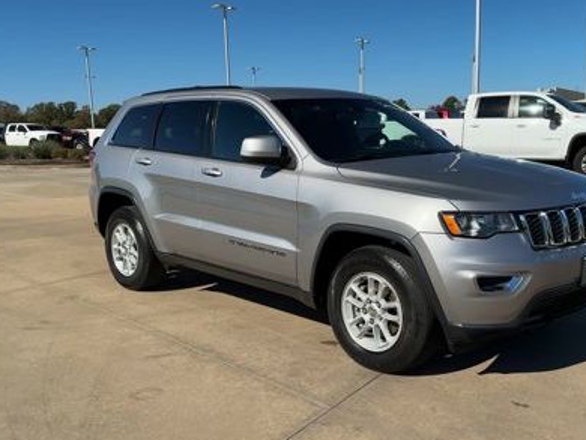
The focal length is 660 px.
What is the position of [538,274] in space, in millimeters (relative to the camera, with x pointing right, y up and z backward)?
(1346, -295, -3541)

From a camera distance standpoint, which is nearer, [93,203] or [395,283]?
[395,283]

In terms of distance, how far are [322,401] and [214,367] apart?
871mm

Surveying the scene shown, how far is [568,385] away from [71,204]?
11.0 meters

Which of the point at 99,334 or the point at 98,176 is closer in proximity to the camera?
the point at 99,334

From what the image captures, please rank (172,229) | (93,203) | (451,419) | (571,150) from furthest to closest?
(571,150), (93,203), (172,229), (451,419)

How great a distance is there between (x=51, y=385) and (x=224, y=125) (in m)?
2.28

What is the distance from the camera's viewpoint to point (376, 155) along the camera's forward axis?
464 centimetres

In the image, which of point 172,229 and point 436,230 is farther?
point 172,229

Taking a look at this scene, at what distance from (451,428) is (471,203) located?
47.5 inches

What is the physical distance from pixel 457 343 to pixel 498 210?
2.50 feet

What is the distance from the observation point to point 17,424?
3477 millimetres

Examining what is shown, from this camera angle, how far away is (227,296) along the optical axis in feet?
19.1

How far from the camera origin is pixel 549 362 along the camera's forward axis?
4095 mm

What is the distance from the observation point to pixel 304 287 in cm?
437

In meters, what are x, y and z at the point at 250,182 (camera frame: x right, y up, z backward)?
(-0.30, 0.27, -4.72)

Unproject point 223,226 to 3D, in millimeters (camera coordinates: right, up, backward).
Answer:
(-520, -47, -4938)

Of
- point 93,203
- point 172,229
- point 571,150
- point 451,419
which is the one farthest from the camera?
point 571,150

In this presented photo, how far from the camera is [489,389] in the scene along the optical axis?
3.72m

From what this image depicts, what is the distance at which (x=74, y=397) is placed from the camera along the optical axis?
3.79m

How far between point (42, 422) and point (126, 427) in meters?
0.47

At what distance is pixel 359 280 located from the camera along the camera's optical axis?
4.02 meters

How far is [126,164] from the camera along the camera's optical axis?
5937 millimetres
